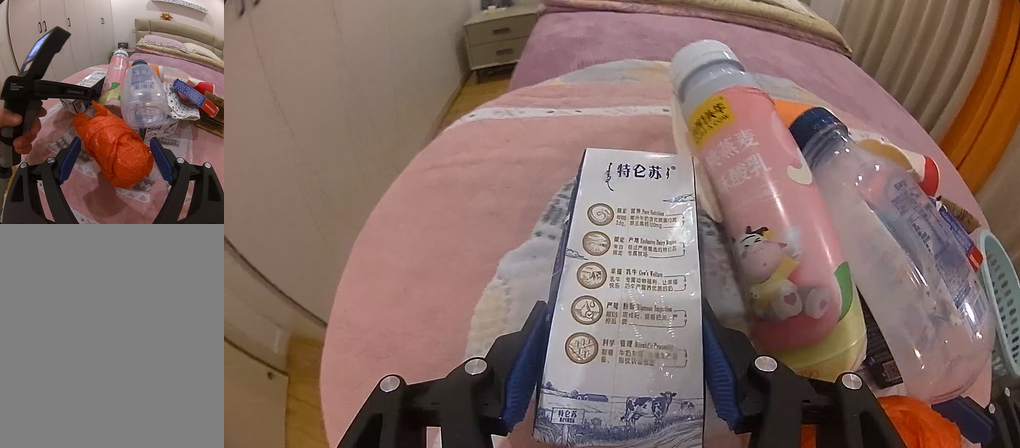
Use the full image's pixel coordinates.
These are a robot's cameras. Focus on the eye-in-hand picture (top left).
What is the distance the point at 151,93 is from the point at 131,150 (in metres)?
0.069

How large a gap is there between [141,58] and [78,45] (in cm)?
82.0

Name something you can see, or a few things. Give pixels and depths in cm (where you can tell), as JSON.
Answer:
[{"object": "clear plastic bottle", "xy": [142, 96]}, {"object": "red paper cup", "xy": [201, 86], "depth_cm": 16.4}, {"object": "knotted orange plastic bag", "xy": [116, 146], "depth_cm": 10.2}, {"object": "spotted paper wrapper", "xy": [180, 103], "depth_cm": 14.7}]

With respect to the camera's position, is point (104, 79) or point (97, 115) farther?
point (104, 79)

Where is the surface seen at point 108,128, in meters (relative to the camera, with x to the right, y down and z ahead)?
(-0.004, 0.017, 0.115)

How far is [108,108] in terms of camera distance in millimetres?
178

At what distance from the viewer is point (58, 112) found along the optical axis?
25.3 cm

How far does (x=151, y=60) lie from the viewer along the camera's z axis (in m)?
1.026

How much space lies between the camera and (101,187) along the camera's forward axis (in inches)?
4.87

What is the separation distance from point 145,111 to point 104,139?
5.7 cm

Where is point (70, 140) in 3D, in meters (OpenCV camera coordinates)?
(-0.081, 0.055, 0.190)

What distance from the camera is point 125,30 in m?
1.737

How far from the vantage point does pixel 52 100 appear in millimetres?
303

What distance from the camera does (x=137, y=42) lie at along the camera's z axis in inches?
66.41

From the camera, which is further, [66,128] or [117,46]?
[117,46]

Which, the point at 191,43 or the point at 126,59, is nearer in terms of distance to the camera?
the point at 126,59

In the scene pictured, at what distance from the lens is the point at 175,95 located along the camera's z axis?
156 mm

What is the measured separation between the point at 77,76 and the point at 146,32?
6.142 feet
